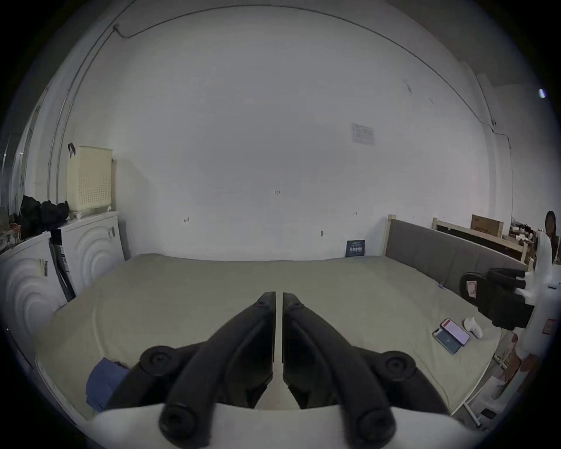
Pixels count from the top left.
Find the depth of pixel (197, 201). Use inches.
About 40.6 in

Along the viewing direction, how far away is pixel (323, 162)? Use inches.
About 43.2 in

need distance pixel (254, 141) to pixel (214, 178)
Use inches.
About 14.4 in

how far apart pixel (197, 201) and pixel (239, 290)
Use inches.
About 26.4 in

